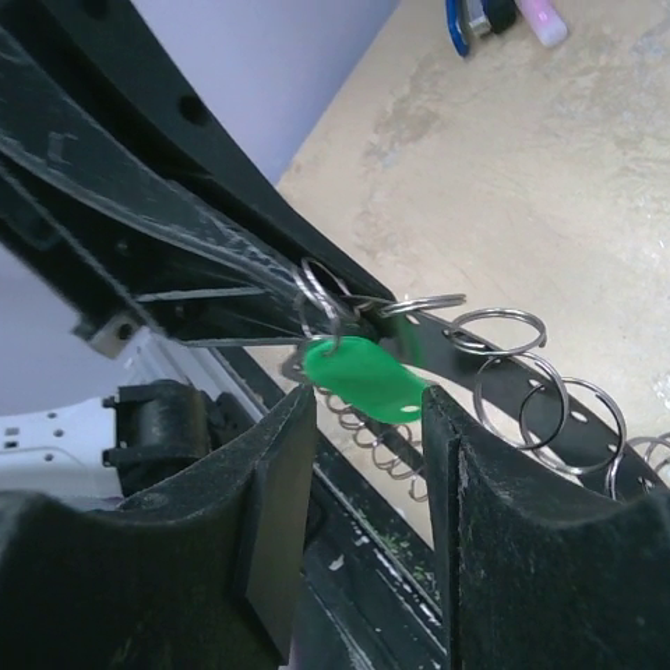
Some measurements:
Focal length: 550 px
I need the approach-axis distance from the fingertips to the green key.
=> About 0.8 cm.
